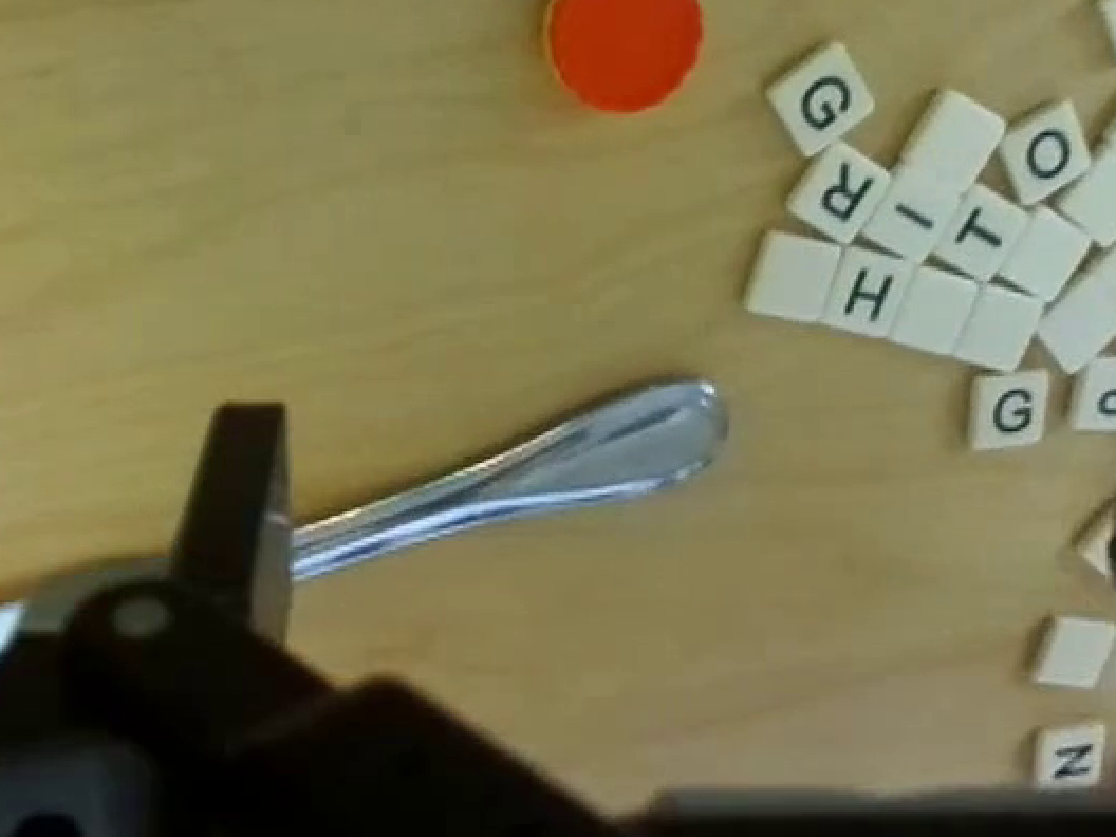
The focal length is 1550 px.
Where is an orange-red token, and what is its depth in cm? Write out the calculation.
Location: (624, 13)
Endpoints: (546, 33), (700, 33)
Apparent span = 700 - 546 = 154 px
Actual span ≈ 3.2 cm
Distance = focal length · actual span / apparent span = 1550 · 3.2 / 154 = 32.2 cm
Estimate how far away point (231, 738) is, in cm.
9.6
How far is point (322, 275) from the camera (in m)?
0.326
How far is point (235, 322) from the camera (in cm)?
32.4
